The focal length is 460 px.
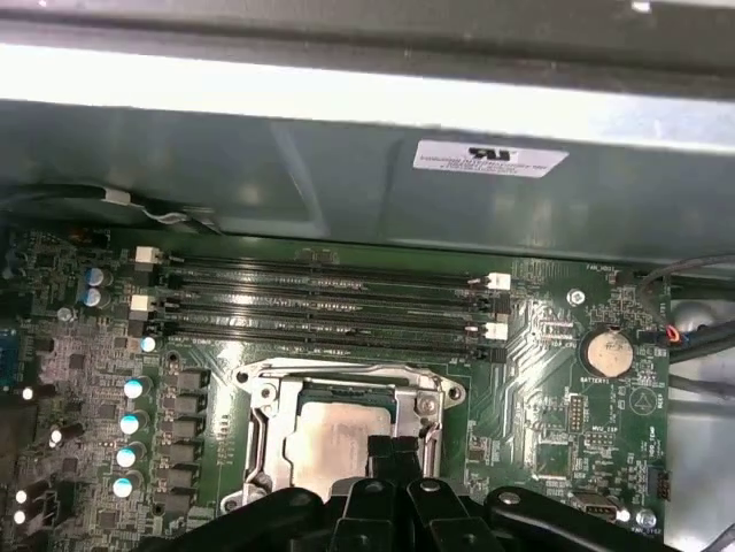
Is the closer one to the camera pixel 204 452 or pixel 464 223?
pixel 464 223

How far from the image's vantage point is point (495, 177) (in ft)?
0.352

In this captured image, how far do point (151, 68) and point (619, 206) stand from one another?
4.52 inches

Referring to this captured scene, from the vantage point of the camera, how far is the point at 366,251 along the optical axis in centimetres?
20.5

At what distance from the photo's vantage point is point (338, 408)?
0.631ft

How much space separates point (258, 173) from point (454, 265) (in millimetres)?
107

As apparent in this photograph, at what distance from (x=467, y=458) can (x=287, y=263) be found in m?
0.117

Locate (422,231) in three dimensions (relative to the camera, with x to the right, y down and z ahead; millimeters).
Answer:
(22, -19, 173)

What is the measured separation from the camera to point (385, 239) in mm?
192

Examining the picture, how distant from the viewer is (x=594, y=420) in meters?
0.201

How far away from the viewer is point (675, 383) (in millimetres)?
213

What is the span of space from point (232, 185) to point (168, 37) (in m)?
0.085

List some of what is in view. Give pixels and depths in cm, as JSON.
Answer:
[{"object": "cpu cover", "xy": [267, 418], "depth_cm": 19.7}, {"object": "coin battery", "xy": [605, 355], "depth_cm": 19.7}, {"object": "case wall", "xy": [346, 173], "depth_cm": 11.4}]

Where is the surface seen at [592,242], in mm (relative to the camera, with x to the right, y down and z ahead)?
(83, -14, 166)

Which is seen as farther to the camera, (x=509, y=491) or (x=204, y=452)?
(x=204, y=452)

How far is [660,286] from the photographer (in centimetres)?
20.5

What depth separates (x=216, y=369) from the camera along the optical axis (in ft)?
0.660

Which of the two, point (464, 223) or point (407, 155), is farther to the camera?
point (464, 223)
